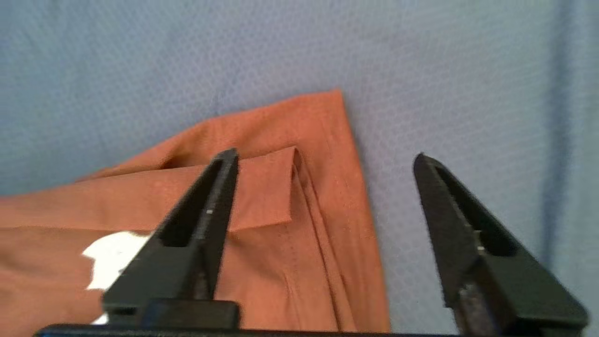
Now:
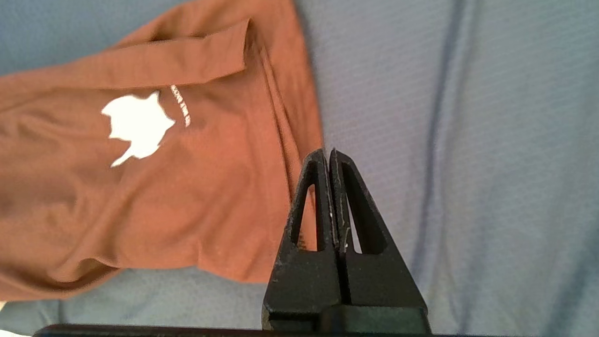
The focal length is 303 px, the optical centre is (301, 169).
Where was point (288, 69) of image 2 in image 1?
[344, 214]
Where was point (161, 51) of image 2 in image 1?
[176, 183]
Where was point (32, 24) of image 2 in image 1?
[15, 132]
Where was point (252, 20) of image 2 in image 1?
[297, 148]
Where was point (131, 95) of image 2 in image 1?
[127, 232]
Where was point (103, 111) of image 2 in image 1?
[85, 252]
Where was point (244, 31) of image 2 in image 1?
[289, 163]
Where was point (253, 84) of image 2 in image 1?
[297, 235]
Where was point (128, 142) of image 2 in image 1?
hidden
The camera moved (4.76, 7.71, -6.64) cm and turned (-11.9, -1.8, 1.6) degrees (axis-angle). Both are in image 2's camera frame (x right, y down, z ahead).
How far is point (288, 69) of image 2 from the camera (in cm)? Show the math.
Match in image 1: (344, 214)
Lens distortion: small
Without the rotation = (344, 214) rotated by (11.9, 1.8, -1.6) degrees = (354, 149)
Disparity in y = 149 − 69 = 80 px
Pixels from centre = 149 − 169 = -20 px
Depth = (focal length × move down − pixels from centre × move ahead) ÷ disparity = (303 × 7.71 − (-20) × (-6.64)) ÷ 80 = (2336.13 − 132.8) ÷ 80 = 2203.33 ÷ 80 = 27.5 cm
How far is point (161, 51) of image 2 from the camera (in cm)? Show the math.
Match in image 1: (176, 183)
Lens distortion: small
Without the rotation = (176, 183) rotated by (11.9, 1.8, -1.6) degrees = (185, 123)
Disparity in y = 123 − 51 = 72 px
Pixels from centre = 123 − 169 = -46 px
Depth = (focal length × move down − pixels from centre × move ahead) ÷ disparity = (303 × 7.71 − (-46) × (-6.64)) ÷ 72 = (2336.13 − 305.44) ÷ 72 = 2030.69 ÷ 72 = 28.2 cm
